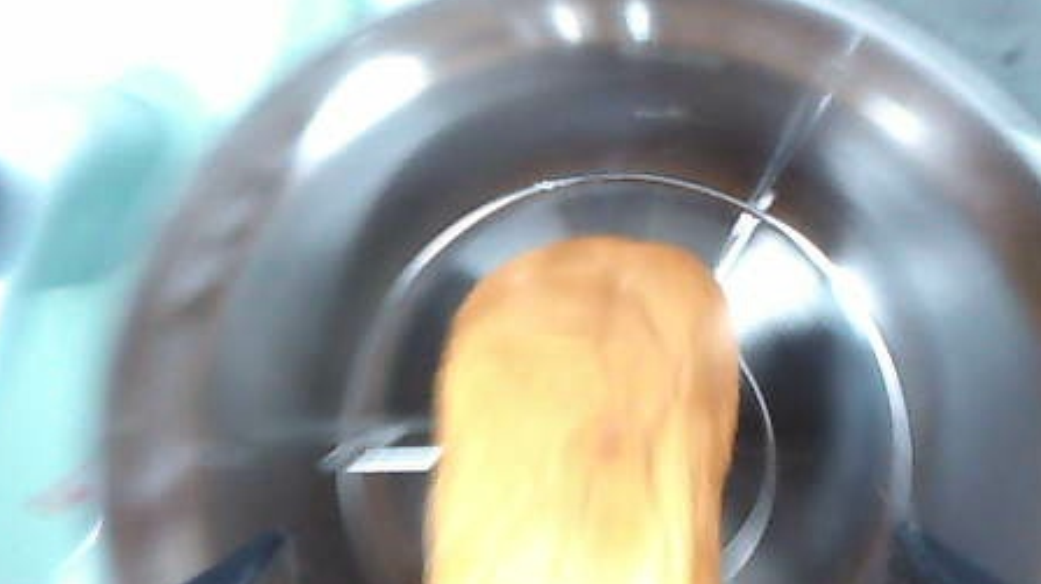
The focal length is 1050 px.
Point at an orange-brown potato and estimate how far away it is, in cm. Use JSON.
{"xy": [578, 515], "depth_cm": 16.1}
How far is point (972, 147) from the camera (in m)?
0.15
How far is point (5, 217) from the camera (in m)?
0.18
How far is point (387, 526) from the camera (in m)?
0.21
